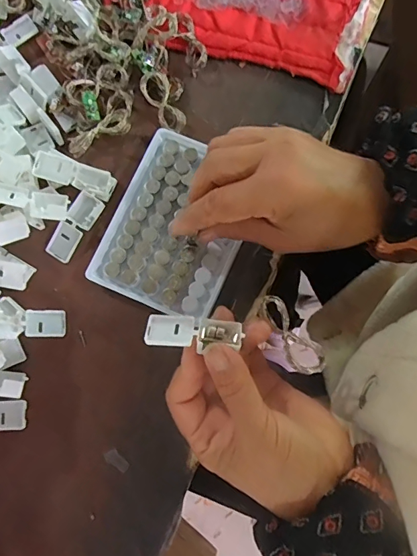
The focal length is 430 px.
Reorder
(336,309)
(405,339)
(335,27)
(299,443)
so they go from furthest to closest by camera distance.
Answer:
(336,309), (335,27), (405,339), (299,443)

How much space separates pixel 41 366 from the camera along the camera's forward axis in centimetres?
31.1

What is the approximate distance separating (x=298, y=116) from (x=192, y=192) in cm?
13.2

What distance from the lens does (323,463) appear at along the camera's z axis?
0.776ft

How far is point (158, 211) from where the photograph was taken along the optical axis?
0.32 m

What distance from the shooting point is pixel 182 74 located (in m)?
0.36

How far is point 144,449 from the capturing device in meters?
0.30

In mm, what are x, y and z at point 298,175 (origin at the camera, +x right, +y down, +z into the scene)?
(49, -56, 235)

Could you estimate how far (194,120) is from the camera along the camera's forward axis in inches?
13.69

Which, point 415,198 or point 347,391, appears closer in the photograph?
point 415,198

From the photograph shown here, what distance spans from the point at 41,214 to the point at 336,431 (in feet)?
0.81

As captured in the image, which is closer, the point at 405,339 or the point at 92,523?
the point at 405,339

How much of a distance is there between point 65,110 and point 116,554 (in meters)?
0.33

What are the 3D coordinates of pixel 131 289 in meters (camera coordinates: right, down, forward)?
(-0.057, 0.008, 0.317)

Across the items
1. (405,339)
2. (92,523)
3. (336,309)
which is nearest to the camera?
(405,339)

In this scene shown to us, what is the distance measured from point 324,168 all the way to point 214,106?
14.4cm

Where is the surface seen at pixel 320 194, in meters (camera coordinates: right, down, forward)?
(0.062, -0.046, 0.239)

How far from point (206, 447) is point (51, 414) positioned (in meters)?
0.12

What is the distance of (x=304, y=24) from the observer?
1.162 ft

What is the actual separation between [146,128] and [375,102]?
0.64 meters

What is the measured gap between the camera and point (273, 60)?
348 millimetres

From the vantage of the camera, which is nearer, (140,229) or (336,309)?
(140,229)

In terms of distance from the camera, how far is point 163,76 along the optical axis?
0.33m
